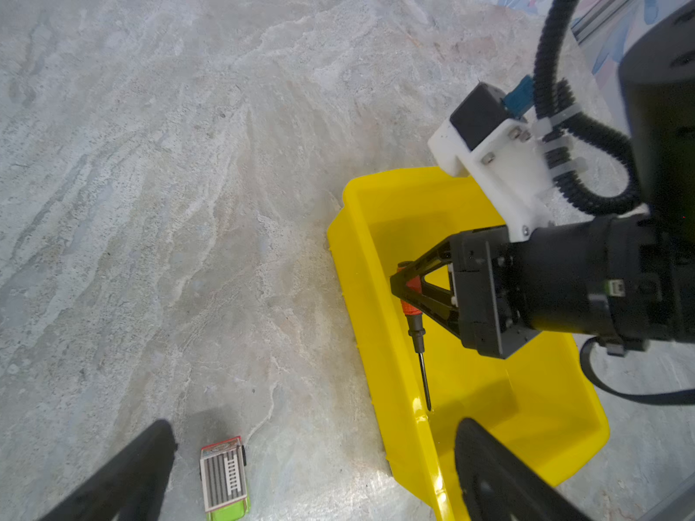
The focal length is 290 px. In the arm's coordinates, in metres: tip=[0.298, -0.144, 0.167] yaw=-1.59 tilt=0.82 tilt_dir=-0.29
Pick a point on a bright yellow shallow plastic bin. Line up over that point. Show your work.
Bright yellow shallow plastic bin: pixel (528, 395)
Spot straight below the gripper: (259, 395)
Error right in the image ≈ 0.263 m
Error up in the image ≈ -0.005 m
Image right, in the arm's axes = (cos(yaw), sin(yaw)) = (cos(-1.59), sin(-1.59)) = (-0.019, -1.000)
Image up, in the arm's axes = (-sin(yaw), cos(yaw)) = (1.000, -0.019)
Move = error right × image right + error up × image up = 0.263 × (-0.019, -1.000) + (-0.005) × (1.000, -0.019) = (-0.010, -0.263) m
New position = tip + move = (0.298, -0.144) + (-0.010, -0.263) = (0.288, -0.407) m
Length of the move = √((-0.010)² + (-0.263)²) = 0.263 m
Lined up already (within 0.02 m)? 0.263 ≥ 0.02, so no
